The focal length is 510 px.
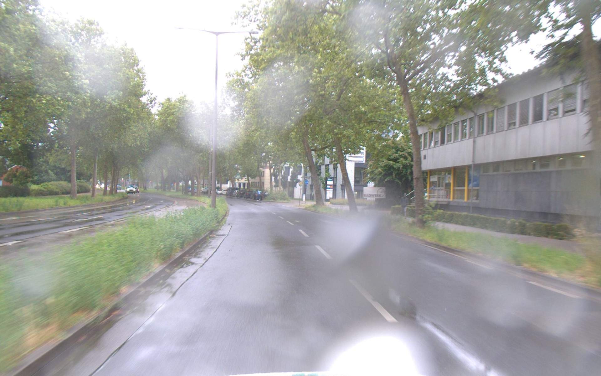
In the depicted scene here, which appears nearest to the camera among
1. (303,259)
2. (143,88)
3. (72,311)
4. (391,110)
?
(72,311)

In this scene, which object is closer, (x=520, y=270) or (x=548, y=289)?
(x=548, y=289)

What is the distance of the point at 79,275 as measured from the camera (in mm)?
6222

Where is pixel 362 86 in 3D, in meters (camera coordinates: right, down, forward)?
(4.09, -6.74, 36.19)

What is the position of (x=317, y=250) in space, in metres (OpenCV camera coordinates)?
(0.33, 1.71, 13.78)

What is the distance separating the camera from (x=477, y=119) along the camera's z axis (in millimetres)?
37477

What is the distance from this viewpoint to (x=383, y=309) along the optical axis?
22.8ft

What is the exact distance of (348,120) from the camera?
31.5 meters

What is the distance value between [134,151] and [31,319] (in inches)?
2737

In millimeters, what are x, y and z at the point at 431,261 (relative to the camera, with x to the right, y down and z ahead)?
(3043, 1762, 12182)

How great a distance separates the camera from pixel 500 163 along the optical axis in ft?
115

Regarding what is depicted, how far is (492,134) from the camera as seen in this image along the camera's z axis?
35.0 m

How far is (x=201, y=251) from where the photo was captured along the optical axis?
15188mm

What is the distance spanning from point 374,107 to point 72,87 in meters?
19.0

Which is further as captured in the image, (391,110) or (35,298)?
(391,110)

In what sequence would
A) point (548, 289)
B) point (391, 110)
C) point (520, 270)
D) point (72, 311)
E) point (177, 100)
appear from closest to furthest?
point (72, 311) → point (548, 289) → point (520, 270) → point (391, 110) → point (177, 100)

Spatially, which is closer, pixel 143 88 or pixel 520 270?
pixel 520 270

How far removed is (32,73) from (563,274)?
96.6ft

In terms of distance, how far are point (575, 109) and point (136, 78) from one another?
39127mm

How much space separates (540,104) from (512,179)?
5.50 m

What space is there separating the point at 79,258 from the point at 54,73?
33.2 meters

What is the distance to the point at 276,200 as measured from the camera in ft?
251

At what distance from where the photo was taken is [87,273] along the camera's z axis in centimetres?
633
